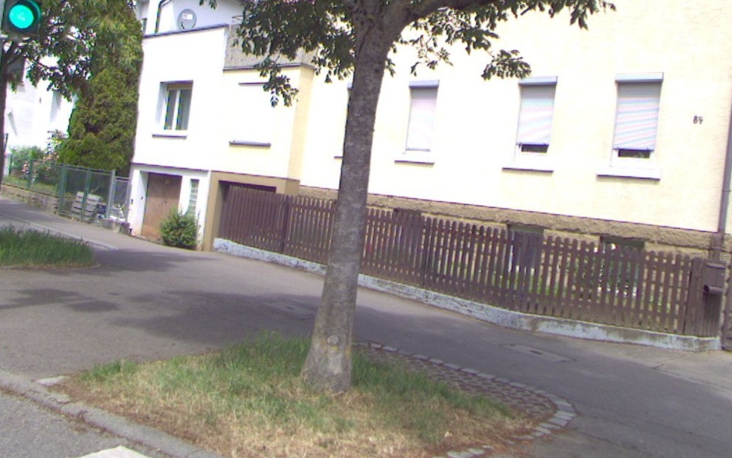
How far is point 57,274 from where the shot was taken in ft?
30.1

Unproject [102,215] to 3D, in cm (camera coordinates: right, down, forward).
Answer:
(-763, -38, 2112)

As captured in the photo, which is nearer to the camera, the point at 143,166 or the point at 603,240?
the point at 603,240

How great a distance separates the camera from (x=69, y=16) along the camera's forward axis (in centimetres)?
899

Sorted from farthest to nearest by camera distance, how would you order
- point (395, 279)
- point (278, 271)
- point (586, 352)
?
point (278, 271), point (395, 279), point (586, 352)

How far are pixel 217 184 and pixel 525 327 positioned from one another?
460 inches

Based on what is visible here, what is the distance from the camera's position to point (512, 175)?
560 inches

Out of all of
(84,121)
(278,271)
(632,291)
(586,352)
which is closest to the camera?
(586,352)

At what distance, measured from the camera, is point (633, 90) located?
12778mm

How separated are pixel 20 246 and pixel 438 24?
6.95m

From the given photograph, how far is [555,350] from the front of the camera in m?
9.49

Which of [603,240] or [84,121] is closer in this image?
[603,240]

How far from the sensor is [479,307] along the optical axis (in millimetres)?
11043

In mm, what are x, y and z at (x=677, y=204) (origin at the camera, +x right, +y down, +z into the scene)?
(5034, -393, 12102)

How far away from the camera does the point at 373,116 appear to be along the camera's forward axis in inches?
216

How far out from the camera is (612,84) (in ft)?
42.5

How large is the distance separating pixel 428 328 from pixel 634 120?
5739 mm

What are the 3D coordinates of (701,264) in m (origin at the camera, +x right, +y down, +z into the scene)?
(4.88, 0.48, 10.93)

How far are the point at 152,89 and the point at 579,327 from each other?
16265 millimetres

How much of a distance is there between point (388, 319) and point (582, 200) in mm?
5236

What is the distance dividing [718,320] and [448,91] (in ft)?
22.3

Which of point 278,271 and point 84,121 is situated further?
point 84,121

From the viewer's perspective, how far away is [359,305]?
5.52 metres
